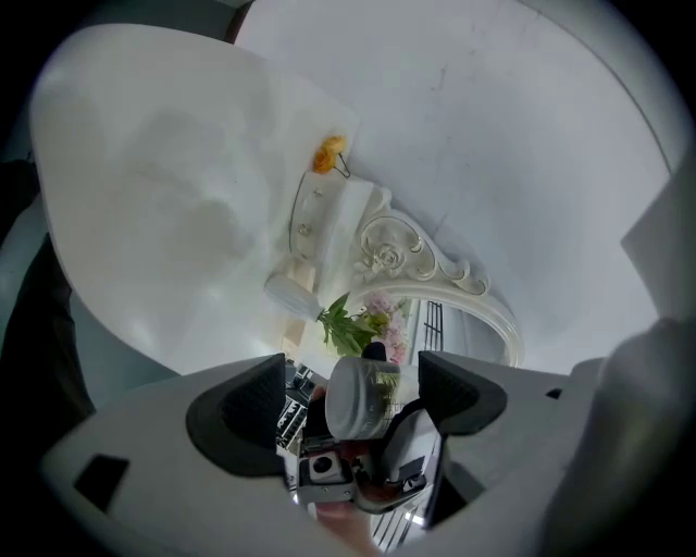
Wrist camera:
Compute the depth of the spot at pixel (280,363) in camera coordinates. In centimeters, please. Answer in JSON. -> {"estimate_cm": 7.6}
Which is closest to the camera between the spot at pixel (251,230) and the spot at pixel (390,279)? Answer in JSON. -> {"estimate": "spot at pixel (251,230)"}
What depth would a depth sensor at the camera report for the spot at pixel (284,194), in centimeters? Answer in JSON. -> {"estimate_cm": 22.7}
How do the spot at pixel (432,182) and the spot at pixel (351,338) compare, which is closer to the camera? Answer in JSON. -> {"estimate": "spot at pixel (351,338)"}
